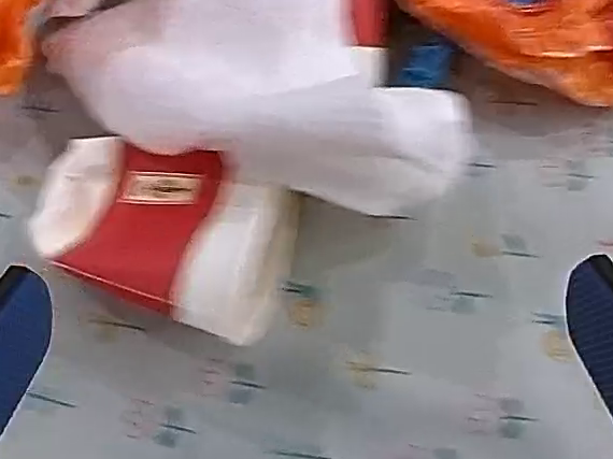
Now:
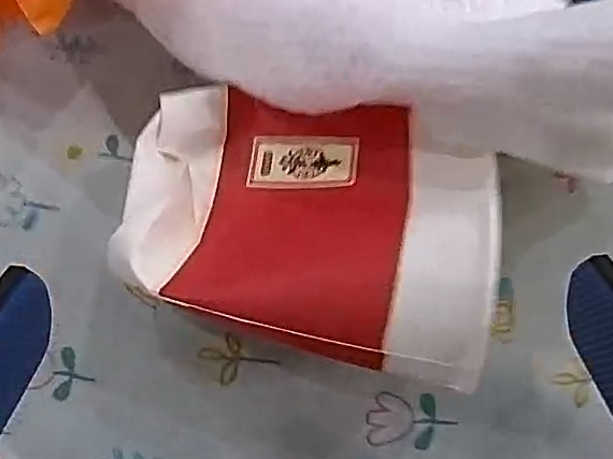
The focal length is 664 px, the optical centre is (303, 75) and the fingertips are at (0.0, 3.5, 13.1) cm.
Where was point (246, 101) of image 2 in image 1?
[130, 146]
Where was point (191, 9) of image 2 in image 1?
[100, 83]
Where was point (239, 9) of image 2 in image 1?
[126, 84]
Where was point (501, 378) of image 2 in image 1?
[296, 359]
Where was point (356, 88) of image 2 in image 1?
[189, 139]
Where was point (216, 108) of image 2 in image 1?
[110, 150]
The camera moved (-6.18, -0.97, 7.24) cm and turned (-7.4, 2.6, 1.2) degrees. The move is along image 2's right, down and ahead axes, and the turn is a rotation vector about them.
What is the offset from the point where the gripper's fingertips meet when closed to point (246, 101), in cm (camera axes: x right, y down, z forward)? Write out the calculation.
Match in image 1: (130, 146)
Lens distortion: small
With the camera's turn undone = (130, 146) rotated by (7.4, -2.6, -1.2) degrees = (99, 64)
Shift in x = 99 − 246 = -147 px
Pixels from centre = 99 − 303 = -204 px
Depth = (focal length × move right − pixels from centre × move ahead) ÷ shift = (664 × (-6.18) − (-204) × 7.24) ÷ (-147) = (-4103.52 − (-1476.96)) ÷ (-147) = -2626.56 ÷ (-147) = 17.9 cm
Right of the camera = (x − centre x) × depth ÷ focal length = (246 − 303) × 17.9 ÷ 664 = -1.5 cm
Down from the camera = (y − centre y) × depth ÷ focal length = (101 − 75) × 17.9 ÷ 664 = 0.7 cm
Offset = (right, down, depth) − fingertips = (-1.5, 0.7, 17.9) − (0.0, 3.5, 13.1) = (-1.5, -2.8, 4.8) cm
Would the fingertips close on that exact spot? no
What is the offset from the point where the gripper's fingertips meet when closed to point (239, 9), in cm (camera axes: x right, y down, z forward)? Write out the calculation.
Match in image 1: (126, 84)
Lens distortion: small
With the camera's turn undone = (126, 84) rotated by (7.4, -2.6, -1.2) degrees = (91, 2)
Shift in x = 91 − 239 = -148 px
Pixels from centre = 91 − 303 = -212 px
Depth = (focal length × move right − pixels from centre × move ahead) ÷ shift = (664 × (-6.18) − (-212) × 7.24) ÷ (-148) = (-4103.52 − (-1534.88)) ÷ (-148) = -2568.64 ÷ (-148) = 17.4 cm
Right of the camera = (x − centre x) × depth ÷ focal length = (239 − 303) × 17.4 ÷ 664 = -1.7 cm
Down from the camera = (y − centre y) × depth ÷ focal length = (9 − 75) × 17.4 ÷ 664 = -1.7 cm
Offset = (right, down, depth) − fingertips = (-1.7, -1.7, 17.4) − (0.0, 3.5, 13.1) = (-1.7, -5.2, 4.3) cm
Would the fingertips close on that exact spot? no
